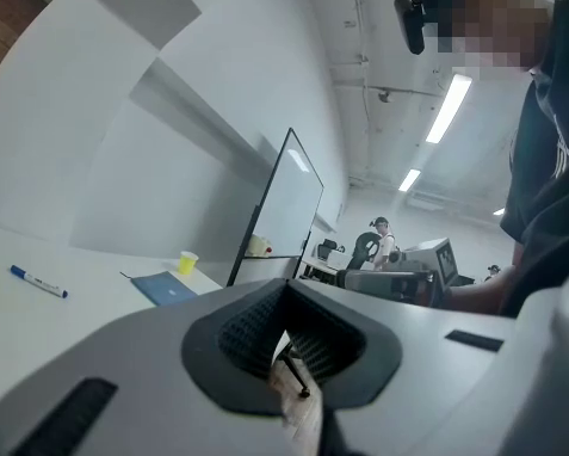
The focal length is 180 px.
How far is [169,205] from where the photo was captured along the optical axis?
823mm

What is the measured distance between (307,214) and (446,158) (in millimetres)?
3246

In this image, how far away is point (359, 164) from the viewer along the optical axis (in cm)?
391.4

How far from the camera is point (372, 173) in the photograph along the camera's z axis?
4313 millimetres

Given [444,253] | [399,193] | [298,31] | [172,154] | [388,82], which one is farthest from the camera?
[399,193]

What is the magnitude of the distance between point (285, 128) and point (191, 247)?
109.8 cm

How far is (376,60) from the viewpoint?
135.2cm

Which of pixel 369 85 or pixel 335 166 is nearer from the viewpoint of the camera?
pixel 369 85

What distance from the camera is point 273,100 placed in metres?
1.019

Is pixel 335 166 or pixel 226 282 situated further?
pixel 335 166

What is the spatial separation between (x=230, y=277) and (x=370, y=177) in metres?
4.702

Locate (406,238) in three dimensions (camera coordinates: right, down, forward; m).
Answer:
(3.400, 0.384, 4.535)

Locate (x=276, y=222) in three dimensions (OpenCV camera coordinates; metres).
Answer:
(-0.059, -0.037, 1.266)

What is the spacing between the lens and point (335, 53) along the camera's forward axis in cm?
139.6

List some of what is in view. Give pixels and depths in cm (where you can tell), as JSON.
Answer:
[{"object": "yellow cup", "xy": [186, 263], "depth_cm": 66.1}, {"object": "glass board", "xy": [288, 205]}, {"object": "pen", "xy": [37, 282]}]

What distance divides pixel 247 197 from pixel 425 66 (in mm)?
2370

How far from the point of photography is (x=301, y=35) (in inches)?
38.08

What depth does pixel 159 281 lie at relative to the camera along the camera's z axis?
0.503 metres
